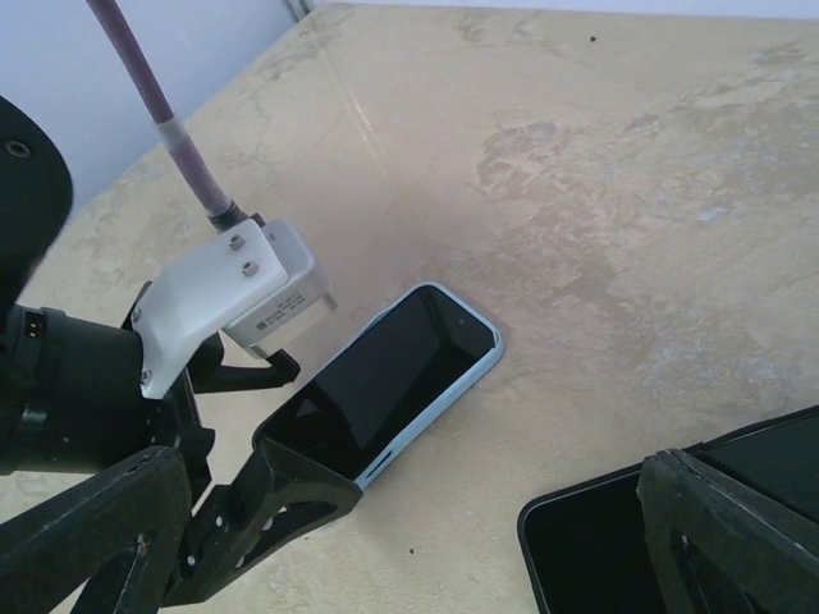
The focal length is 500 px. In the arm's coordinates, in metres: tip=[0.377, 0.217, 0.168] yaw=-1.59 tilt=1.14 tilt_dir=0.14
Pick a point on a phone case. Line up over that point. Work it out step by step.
Phone case: at (462, 384)
Where the gripper would land: (534, 592)
Error right in the picture ~ -0.025 m
Error up in the picture ~ 0.102 m
Picture right, in the arm's axes = (cos(yaw), sin(yaw)) = (cos(-1.59), sin(-1.59)) = (-0.019, -1.000)
Picture up, in the arm's axes = (-sin(yaw), cos(yaw)) = (1.000, -0.019)
Move = error right * picture right + error up * picture up = -0.025 * (-0.019, -1.000) + 0.102 * (1.000, -0.019) = (0.102, 0.023) m
Target = tip + move = (0.377, 0.217) + (0.102, 0.023) = (0.479, 0.240) m
Length of the move = sqrt(0.102**2 + 0.023**2) = 0.105 m
Already lined up (within 0.02 m)? 0.105 >= 0.02, so no
